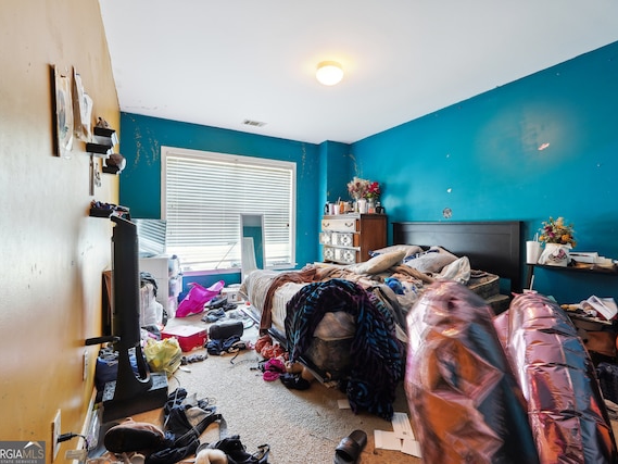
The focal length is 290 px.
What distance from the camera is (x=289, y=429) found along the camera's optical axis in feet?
5.30

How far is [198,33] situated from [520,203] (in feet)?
10.5

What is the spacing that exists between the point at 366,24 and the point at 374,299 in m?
1.96

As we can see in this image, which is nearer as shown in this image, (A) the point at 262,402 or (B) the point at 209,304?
(A) the point at 262,402

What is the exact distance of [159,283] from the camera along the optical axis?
358 centimetres

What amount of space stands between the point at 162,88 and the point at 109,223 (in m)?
1.63

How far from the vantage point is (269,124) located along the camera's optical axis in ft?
13.7

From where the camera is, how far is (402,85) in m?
2.89

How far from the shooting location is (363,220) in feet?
13.2

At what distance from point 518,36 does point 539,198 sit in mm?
1367

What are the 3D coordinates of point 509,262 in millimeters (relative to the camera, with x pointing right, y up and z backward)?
(1988, -301, -2719)

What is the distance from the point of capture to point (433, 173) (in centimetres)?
357

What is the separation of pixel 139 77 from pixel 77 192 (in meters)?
2.18

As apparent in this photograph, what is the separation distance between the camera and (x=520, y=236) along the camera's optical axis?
8.67ft

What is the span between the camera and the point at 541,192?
2522 mm

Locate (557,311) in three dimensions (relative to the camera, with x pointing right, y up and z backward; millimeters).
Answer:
(637, -203, -698)

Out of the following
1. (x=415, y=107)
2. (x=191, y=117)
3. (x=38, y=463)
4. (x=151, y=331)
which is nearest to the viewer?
(x=38, y=463)

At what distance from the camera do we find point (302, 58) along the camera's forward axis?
8.20 ft

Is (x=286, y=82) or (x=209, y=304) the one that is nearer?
(x=286, y=82)

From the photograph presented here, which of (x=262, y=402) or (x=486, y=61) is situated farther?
(x=486, y=61)

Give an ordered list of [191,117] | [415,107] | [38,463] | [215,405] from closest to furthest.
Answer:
[38,463] → [215,405] → [415,107] → [191,117]

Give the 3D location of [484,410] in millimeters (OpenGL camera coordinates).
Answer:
(281, -284, -441)

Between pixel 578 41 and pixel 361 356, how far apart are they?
2877 mm
